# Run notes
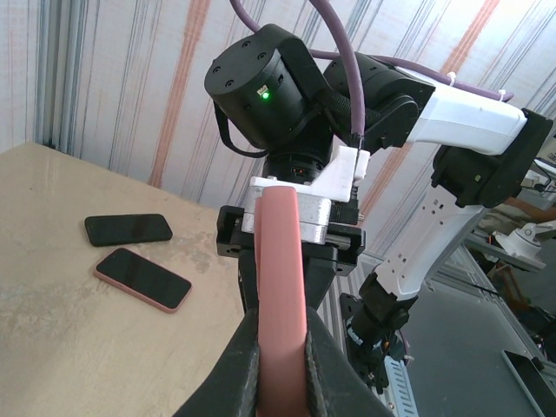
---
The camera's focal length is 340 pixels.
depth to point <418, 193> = 847 millimeters
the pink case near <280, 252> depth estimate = 87 millimeters
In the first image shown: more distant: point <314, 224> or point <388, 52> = point <388, 52>
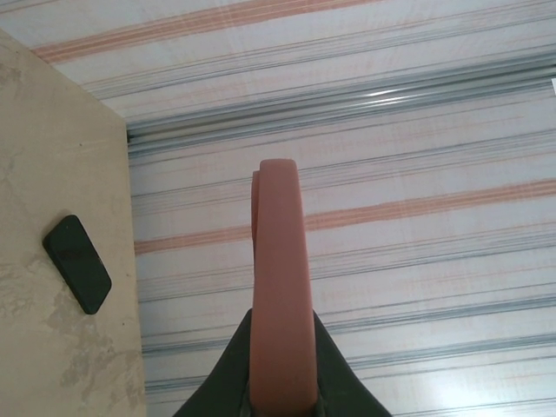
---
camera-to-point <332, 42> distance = 562 millimeters
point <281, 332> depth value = 68 millimeters
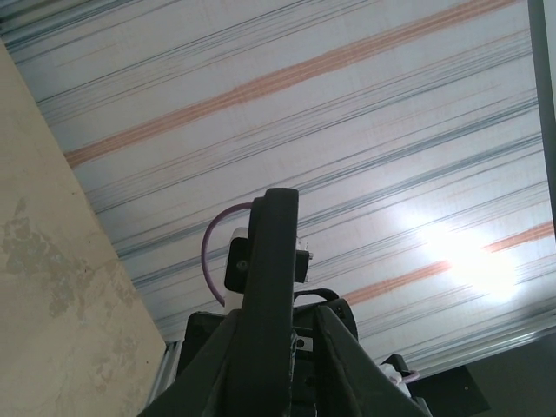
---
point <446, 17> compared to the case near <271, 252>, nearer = the case near <271, 252>
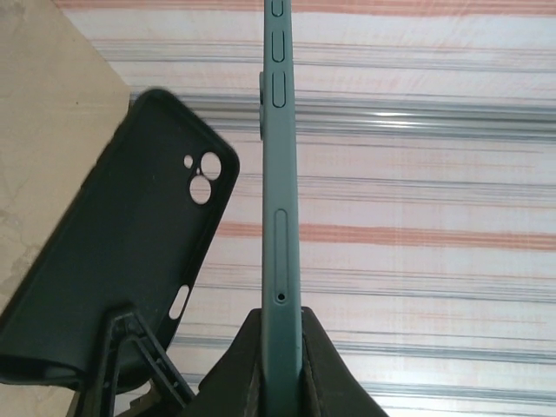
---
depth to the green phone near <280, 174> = 81 millimeters
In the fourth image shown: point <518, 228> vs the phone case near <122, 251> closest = the phone case near <122, 251>
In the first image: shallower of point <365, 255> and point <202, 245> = point <202, 245>
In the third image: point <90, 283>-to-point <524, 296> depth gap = 298 millimeters
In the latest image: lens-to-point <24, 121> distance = 419 millimeters
